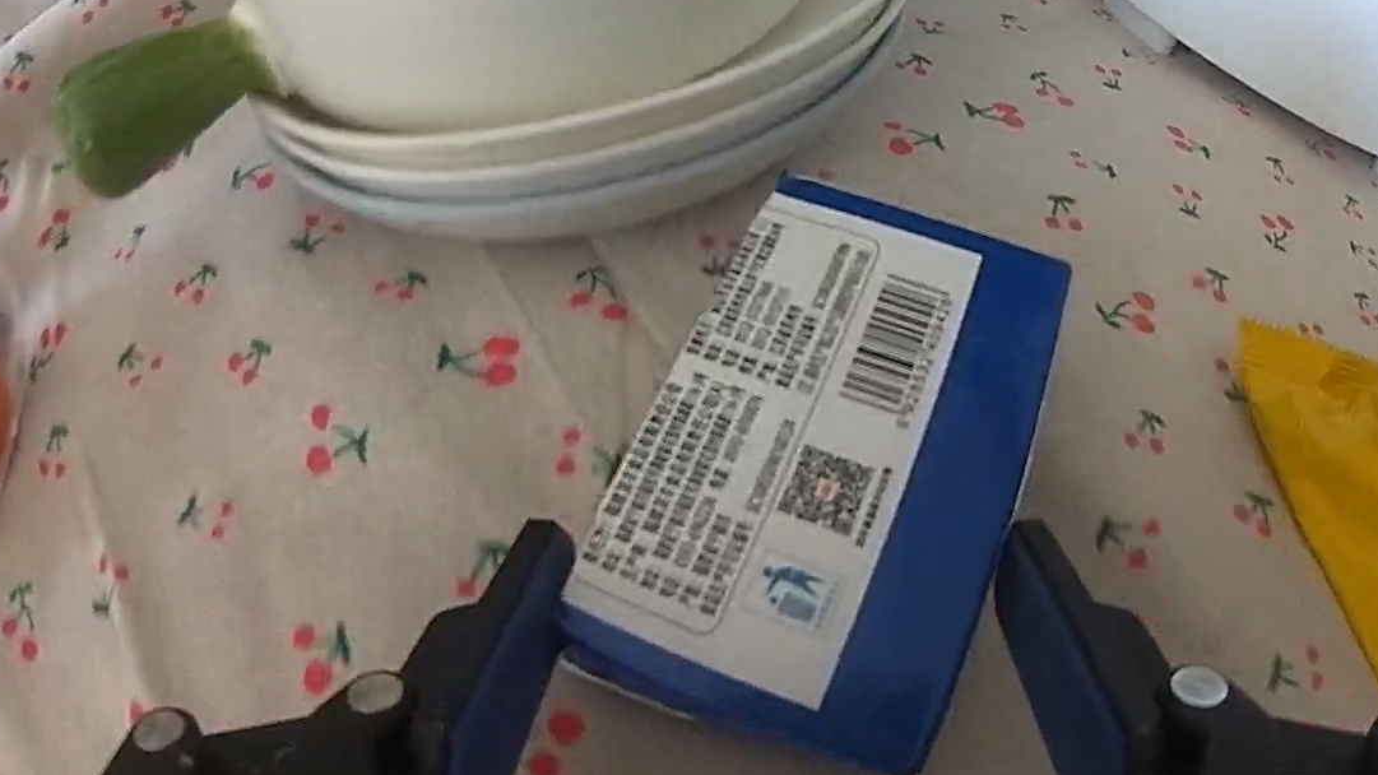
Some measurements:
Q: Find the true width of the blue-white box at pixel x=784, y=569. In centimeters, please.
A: 5.6 cm
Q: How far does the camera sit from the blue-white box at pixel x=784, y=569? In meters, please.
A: 0.105 m
